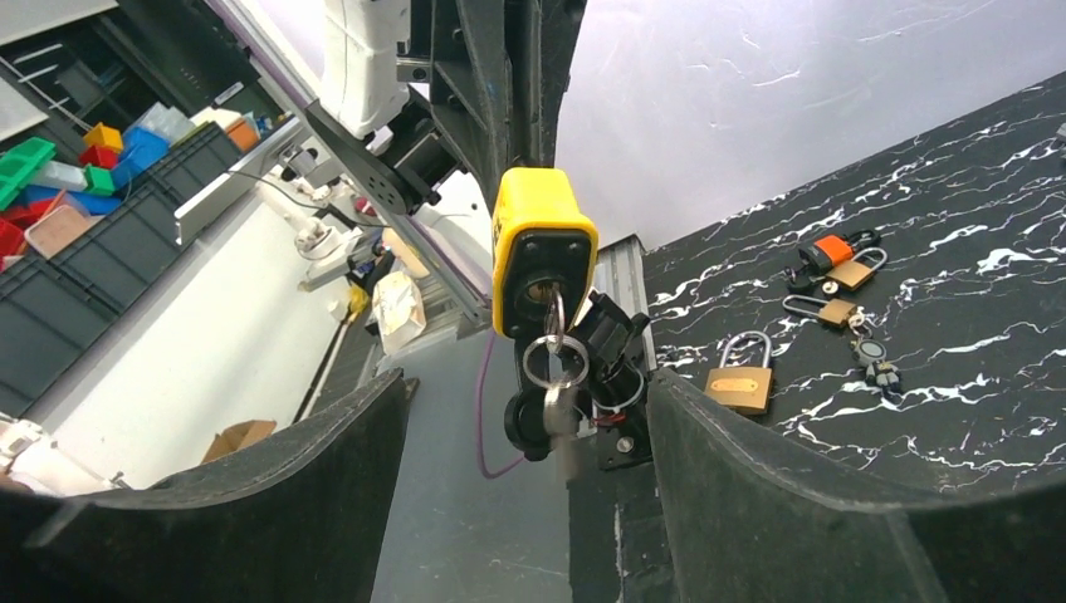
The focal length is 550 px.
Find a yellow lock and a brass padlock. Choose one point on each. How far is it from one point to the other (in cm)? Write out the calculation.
Yellow lock: pixel (546, 238), depth ≈ 15.5 cm
Brass padlock: pixel (738, 383), depth ≈ 56.7 cm
Offset in the image plane ≈ 23.2 cm
Depth offset = 56.7 − 15.5 = 41.2 cm
Total distance = √(offset in the image plane² + depth offset²) = √(23.2² + 41.2²) = 47.3 cm
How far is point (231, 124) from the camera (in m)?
2.913
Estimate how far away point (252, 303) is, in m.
2.637
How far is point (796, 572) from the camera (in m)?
0.064
